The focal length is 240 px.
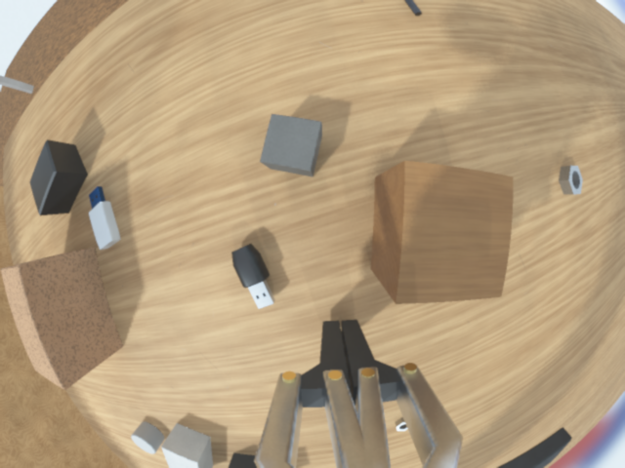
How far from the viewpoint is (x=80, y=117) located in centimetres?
11.2

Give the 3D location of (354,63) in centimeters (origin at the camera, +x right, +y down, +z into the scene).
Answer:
(2.1, -8.7, 10.2)

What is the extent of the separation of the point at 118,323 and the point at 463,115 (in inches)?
10.02

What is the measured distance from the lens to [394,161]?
10.8 cm

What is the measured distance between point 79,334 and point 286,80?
0.193 metres

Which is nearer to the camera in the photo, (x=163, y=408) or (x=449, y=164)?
(x=449, y=164)

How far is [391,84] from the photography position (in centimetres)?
10.3

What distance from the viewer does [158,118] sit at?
0.110 metres

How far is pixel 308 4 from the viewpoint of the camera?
98 millimetres

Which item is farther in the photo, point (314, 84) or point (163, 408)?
point (163, 408)

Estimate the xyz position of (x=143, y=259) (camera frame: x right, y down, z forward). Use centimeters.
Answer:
(-10.0, 1.5, 12.0)

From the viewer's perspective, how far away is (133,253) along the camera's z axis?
0.393 ft

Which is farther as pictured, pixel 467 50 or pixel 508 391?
pixel 508 391

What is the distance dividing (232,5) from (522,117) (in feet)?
0.638

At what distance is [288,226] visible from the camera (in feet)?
0.373

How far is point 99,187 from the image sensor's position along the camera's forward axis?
0.111 m

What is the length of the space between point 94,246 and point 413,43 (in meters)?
0.239
